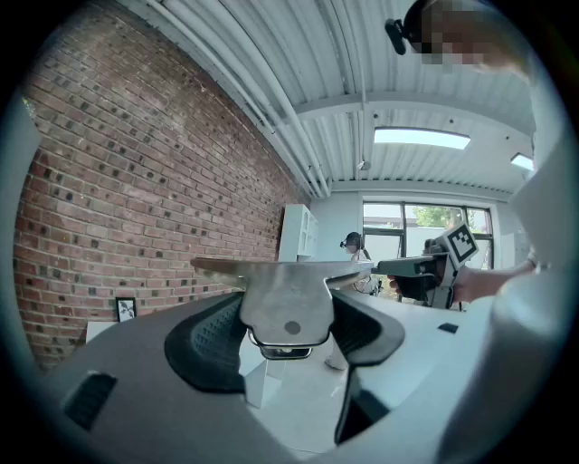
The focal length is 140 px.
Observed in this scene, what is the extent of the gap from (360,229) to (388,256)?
0.90 m

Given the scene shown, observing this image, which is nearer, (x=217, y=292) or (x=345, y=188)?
(x=217, y=292)

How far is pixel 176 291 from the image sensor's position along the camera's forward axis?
2.227 ft

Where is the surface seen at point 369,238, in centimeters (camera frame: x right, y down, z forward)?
(174.4, 22.5, 272.4)

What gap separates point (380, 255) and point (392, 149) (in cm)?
204.9

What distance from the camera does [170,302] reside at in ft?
2.07

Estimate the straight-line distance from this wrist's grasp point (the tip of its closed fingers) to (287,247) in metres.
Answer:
1.59

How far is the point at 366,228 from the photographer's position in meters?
2.79

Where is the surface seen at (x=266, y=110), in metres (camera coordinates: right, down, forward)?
(-0.217, -1.108, 1.029)

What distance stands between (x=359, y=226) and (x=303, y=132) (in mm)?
2068

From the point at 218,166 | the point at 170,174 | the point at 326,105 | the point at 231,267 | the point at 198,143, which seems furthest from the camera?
the point at 326,105

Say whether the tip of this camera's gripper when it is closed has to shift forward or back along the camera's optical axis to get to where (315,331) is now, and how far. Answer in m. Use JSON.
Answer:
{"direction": "back", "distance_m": 0.033}

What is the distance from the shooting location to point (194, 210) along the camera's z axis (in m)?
0.80

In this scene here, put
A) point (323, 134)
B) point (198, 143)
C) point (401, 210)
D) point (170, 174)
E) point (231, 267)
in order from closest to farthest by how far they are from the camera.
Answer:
point (231, 267) < point (170, 174) < point (198, 143) < point (323, 134) < point (401, 210)

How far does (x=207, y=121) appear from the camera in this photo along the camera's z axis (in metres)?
0.77

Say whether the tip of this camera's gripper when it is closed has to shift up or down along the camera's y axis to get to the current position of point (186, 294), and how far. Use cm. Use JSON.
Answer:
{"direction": "down", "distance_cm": 39.7}

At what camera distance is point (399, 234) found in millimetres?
2481

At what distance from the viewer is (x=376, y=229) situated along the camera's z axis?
106.34 inches

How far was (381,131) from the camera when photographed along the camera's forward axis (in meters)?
1.07

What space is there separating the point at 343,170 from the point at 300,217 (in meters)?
1.58

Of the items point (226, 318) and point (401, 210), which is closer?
point (226, 318)

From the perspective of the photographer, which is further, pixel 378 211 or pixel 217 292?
pixel 378 211

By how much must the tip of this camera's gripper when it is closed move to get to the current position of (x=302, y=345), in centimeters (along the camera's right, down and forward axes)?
(0.0, 2.2, -3.8)

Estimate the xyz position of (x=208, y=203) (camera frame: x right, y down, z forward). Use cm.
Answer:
(-58.4, -18.1, 88.9)

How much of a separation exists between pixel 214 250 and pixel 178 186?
521 millimetres

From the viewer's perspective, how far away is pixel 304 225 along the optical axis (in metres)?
1.79

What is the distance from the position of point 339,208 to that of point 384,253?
1367 mm
